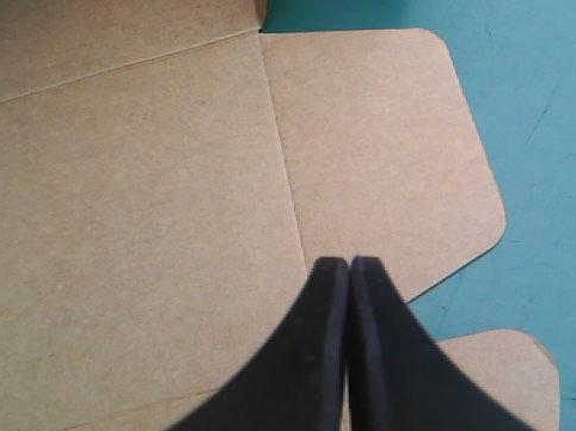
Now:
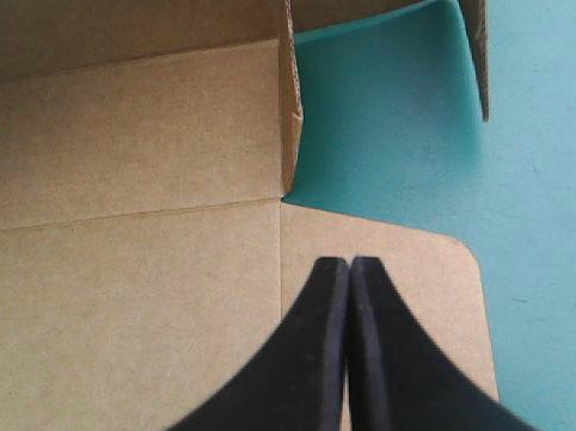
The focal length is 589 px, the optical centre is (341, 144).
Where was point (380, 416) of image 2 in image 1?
on the gripper
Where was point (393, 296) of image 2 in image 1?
on the gripper
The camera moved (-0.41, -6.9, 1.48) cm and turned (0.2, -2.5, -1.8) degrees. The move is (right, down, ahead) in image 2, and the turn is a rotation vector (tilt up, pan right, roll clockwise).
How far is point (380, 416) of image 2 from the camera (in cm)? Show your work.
In image 1: it moves with the camera, so can't triangulate
Depth ≈ 6.8 cm
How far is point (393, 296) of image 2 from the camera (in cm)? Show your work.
In image 1: it moves with the camera, so can't triangulate
Depth ≈ 10.0 cm
